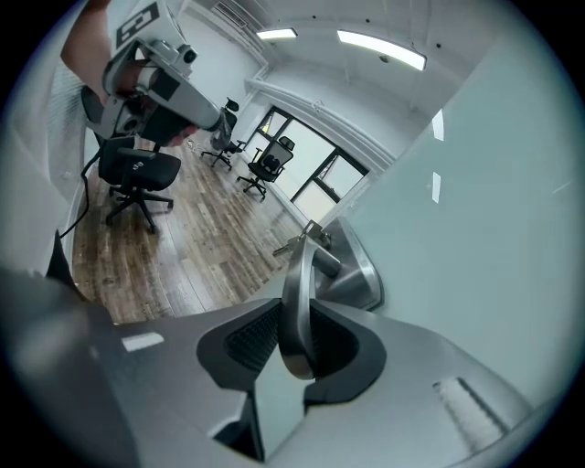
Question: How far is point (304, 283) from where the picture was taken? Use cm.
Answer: It's about 10.0 cm away.

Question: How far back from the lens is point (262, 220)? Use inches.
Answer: Its depth is about 81.5 in.

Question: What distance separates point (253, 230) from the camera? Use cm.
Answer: The depth is 178.5 cm.

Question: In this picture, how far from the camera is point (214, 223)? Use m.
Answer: Close to 1.419 m.

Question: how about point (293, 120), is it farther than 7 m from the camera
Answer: No

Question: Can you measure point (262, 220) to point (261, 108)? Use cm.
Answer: 313.6 cm or so.

